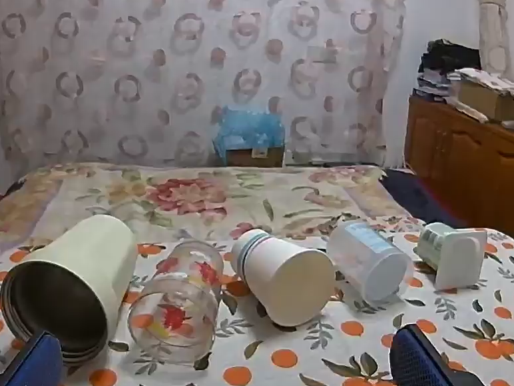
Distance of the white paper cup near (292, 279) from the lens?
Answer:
325 mm
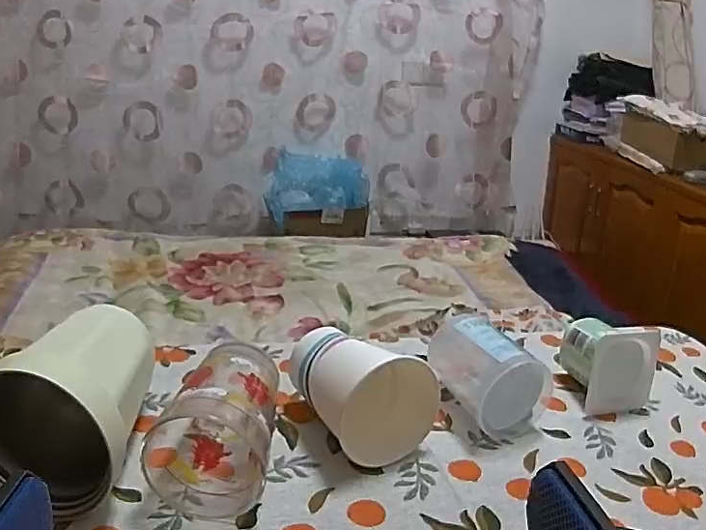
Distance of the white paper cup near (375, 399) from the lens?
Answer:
327 mm
